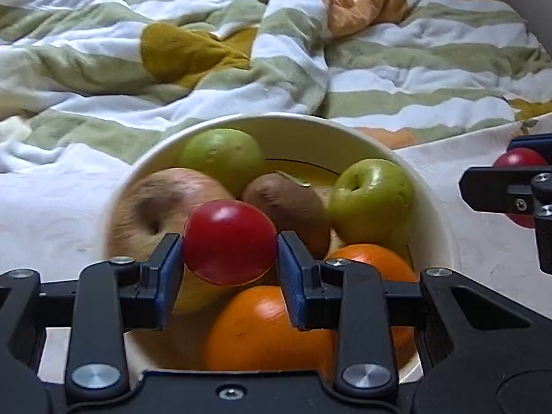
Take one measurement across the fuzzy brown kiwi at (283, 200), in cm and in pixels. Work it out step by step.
True span ≈ 4.6 cm
Opposite edges: (254, 180), (330, 234)
Span in pixels = √((330 − 254)² + (234 − 180)²) = 93 px
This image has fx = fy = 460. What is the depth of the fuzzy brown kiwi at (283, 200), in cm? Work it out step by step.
Distance = focal length × true span ÷ span in pixels = 460 × 4.6 ÷ 93 = 22.8 cm
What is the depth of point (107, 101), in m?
0.617
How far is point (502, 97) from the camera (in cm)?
60.8
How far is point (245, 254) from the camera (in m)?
0.134
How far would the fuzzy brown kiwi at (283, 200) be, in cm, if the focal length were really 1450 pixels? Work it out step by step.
Distance = focal length × true span ÷ span in pixels = 1450 × 4.6 ÷ 93 = 71.7 cm
